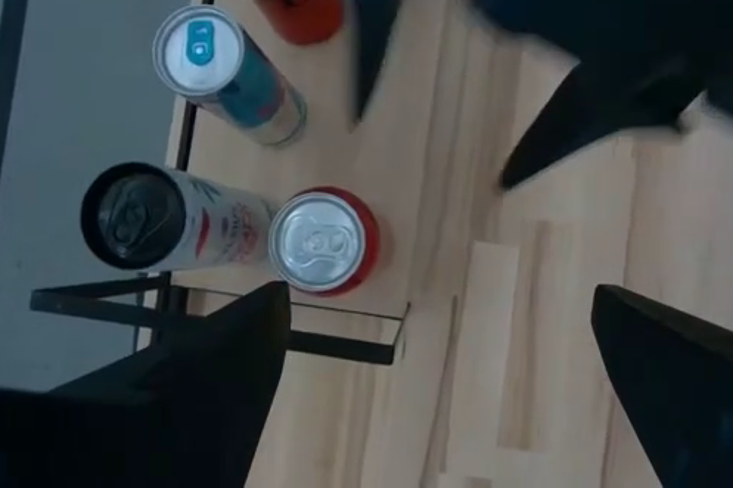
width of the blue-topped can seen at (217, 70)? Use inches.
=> about 1.8 inches
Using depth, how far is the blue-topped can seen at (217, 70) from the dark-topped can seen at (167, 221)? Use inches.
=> about 3.5 inches
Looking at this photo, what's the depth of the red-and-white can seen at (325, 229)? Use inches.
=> about 10.5 inches
